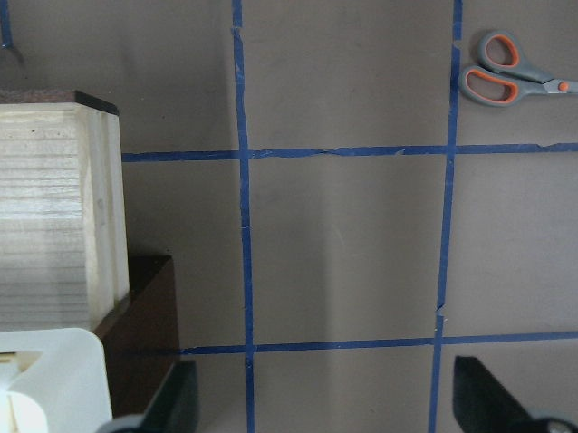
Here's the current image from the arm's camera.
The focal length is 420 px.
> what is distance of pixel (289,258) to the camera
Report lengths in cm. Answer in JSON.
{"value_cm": 50.2}
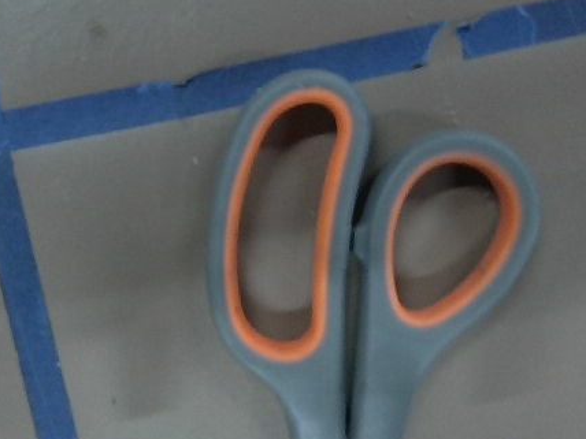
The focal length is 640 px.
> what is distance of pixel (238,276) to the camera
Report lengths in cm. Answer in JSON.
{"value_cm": 16.0}
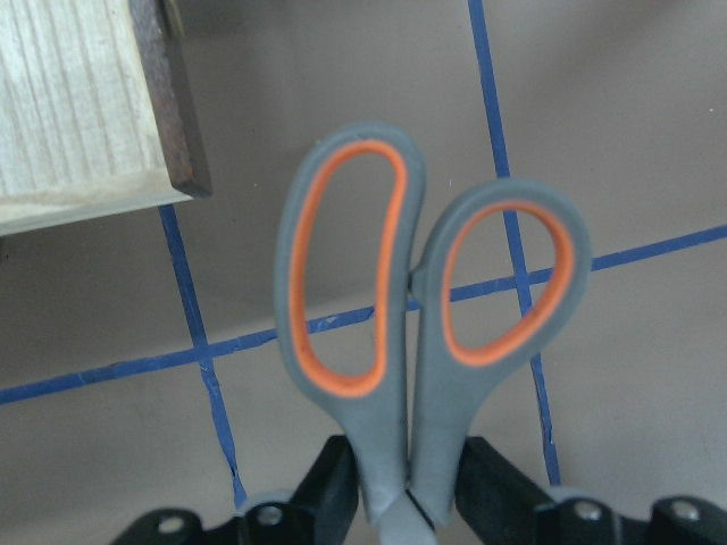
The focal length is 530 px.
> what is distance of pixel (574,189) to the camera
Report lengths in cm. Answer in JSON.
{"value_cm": 39.3}
